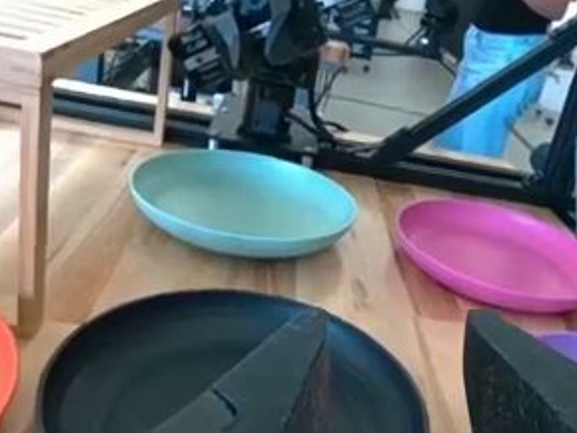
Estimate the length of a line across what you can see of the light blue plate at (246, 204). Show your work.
Actual size ≈ 19.4 cm
Opposite edges: (131, 188), (354, 220)
Apparent size = sqrt((354 - 131)^2 + (220 - 188)^2) = 225 px
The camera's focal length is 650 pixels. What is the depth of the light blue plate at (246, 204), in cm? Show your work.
Distance = focal length * actual size / apparent size = 650 * 19.4 / 225 = 56.0 cm
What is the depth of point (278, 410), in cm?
6.9
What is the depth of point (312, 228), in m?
0.59
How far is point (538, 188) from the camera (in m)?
0.81
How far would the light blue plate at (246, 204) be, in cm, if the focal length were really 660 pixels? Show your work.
Distance = focal length * actual size / apparent size = 660 * 19.4 / 225 = 56.9 cm
